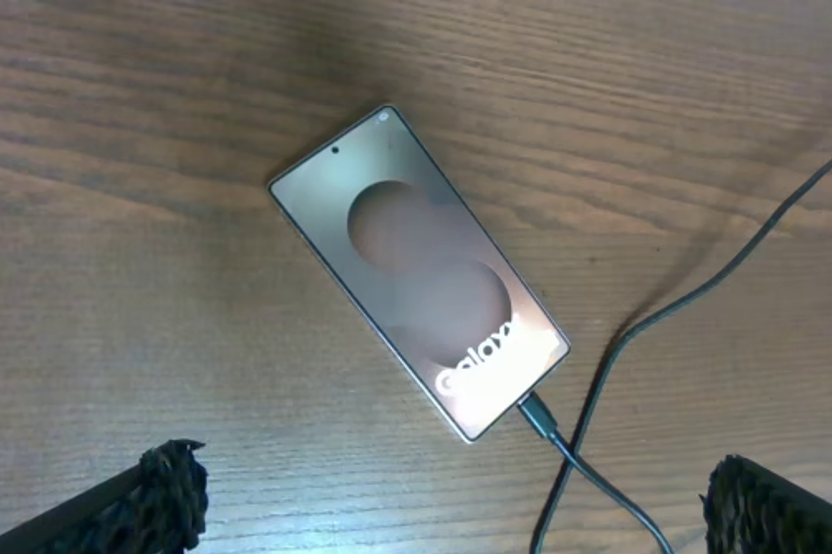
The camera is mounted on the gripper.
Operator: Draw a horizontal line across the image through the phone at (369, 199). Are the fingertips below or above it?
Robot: Below
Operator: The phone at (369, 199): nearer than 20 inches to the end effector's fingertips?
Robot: Yes
